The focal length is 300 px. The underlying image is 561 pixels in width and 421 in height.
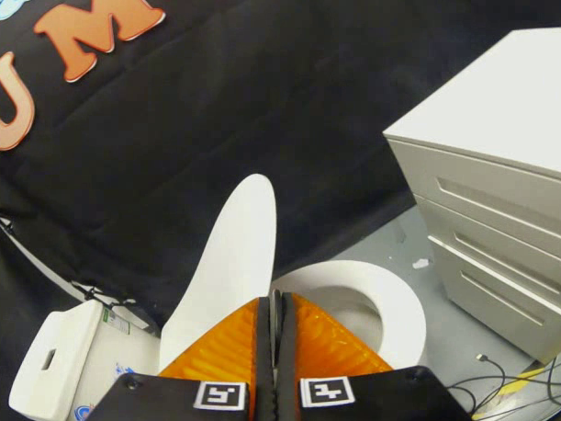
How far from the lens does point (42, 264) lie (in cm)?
106.7

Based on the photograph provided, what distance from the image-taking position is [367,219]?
1.313m

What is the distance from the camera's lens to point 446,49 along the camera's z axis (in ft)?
2.981

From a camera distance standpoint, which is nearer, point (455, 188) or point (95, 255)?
point (455, 188)

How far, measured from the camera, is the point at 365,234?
1327mm

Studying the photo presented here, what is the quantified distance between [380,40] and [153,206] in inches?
44.06

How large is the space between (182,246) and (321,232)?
595 mm

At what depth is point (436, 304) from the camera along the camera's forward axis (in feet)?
2.813

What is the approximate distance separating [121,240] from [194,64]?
835 mm

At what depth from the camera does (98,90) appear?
2.595 feet

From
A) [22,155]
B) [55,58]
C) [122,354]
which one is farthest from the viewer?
[22,155]

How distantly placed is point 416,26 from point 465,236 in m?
0.988

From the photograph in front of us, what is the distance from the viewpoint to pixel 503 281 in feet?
1.351

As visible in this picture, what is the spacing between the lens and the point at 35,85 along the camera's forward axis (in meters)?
0.698

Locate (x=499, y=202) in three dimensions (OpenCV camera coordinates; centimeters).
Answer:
(28.0, -0.3, 31.3)

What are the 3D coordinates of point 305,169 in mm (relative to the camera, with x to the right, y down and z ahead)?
(94, -175, 1118)

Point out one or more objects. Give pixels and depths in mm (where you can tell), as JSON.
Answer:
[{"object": "white ring-shaped toilet seat", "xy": [389, 301]}, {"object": "white oval plastic toilet lid", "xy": [229, 268]}, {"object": "white rectangular toilet tank", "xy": [59, 360], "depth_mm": 352}, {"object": "white metal drawer cabinet", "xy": [522, 233], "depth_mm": 301}]

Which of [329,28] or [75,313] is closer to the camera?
[75,313]
